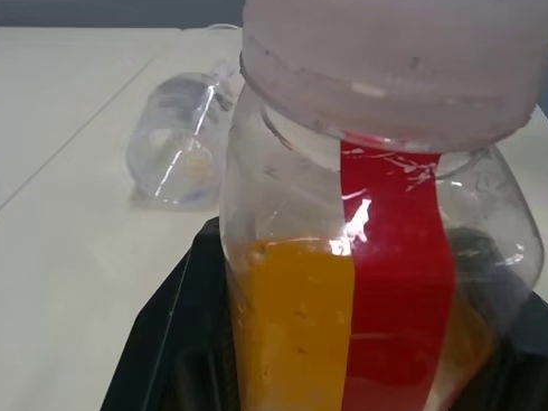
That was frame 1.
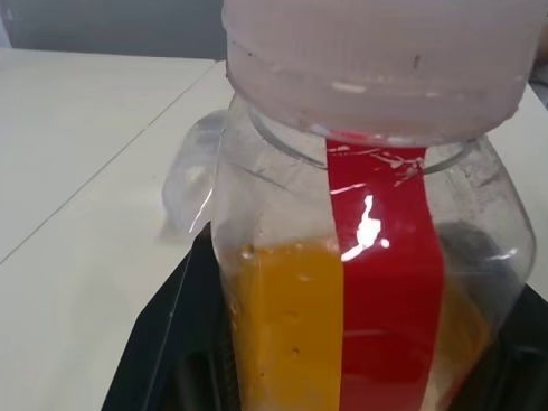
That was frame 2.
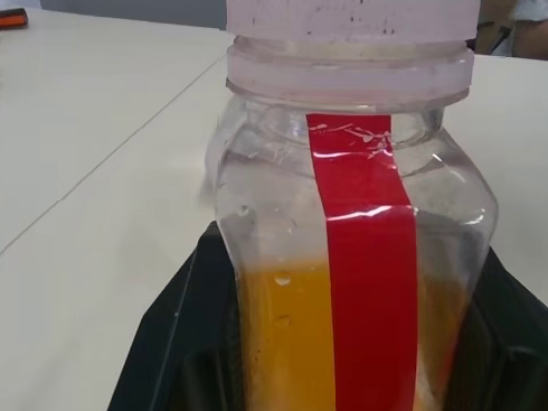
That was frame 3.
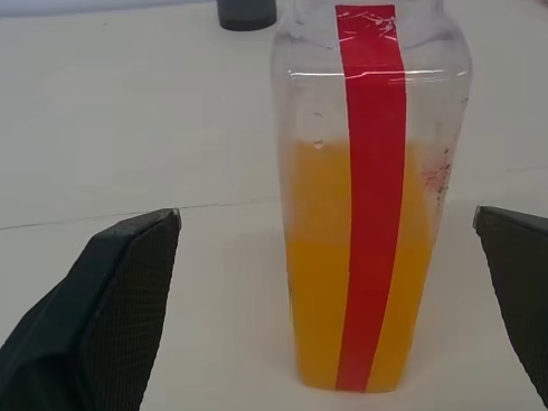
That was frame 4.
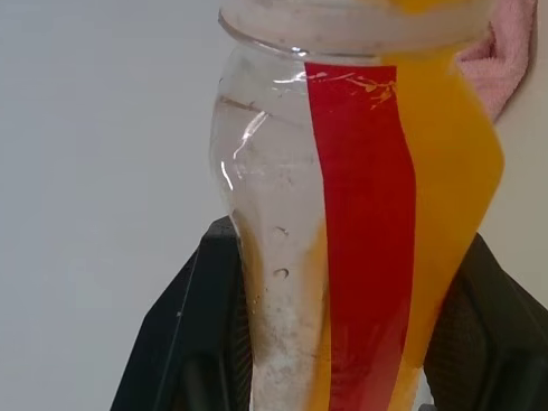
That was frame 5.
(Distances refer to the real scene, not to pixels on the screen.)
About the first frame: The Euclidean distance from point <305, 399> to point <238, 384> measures 1 cm.
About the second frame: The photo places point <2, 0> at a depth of 73 cm.
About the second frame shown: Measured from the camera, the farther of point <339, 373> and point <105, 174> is point <105, 174>.
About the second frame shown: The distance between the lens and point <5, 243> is 29 cm.
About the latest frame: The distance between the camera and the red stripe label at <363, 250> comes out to 6 cm.
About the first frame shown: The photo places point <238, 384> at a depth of 7 cm.
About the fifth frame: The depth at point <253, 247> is 7 cm.
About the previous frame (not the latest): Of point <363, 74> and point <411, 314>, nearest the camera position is point <363, 74>.
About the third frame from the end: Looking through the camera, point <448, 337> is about 7 cm away.
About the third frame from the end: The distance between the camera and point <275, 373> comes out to 7 cm.
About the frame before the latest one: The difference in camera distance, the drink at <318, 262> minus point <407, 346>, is -3 cm.
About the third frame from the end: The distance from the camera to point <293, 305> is 6 cm.
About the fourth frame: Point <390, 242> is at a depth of 12 cm.
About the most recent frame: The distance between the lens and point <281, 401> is 8 cm.
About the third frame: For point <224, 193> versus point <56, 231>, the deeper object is point <56, 231>.
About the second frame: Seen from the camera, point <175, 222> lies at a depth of 29 cm.
